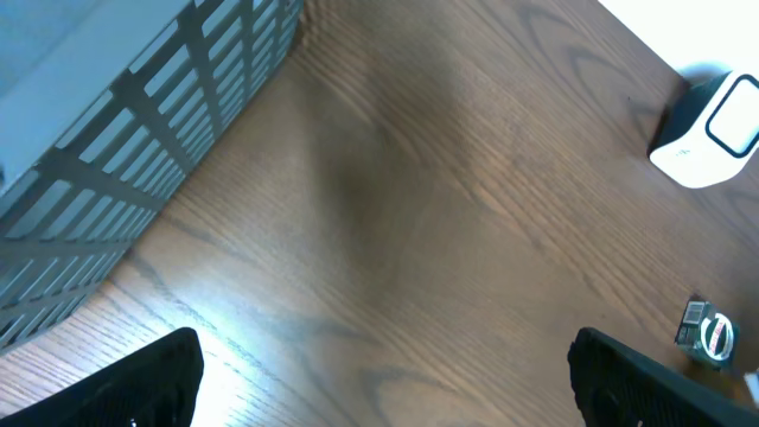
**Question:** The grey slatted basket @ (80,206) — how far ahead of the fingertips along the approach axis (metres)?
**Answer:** 0.096 metres

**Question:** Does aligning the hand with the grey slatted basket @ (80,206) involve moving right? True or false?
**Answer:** false

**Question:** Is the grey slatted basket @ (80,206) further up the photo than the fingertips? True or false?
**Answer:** true

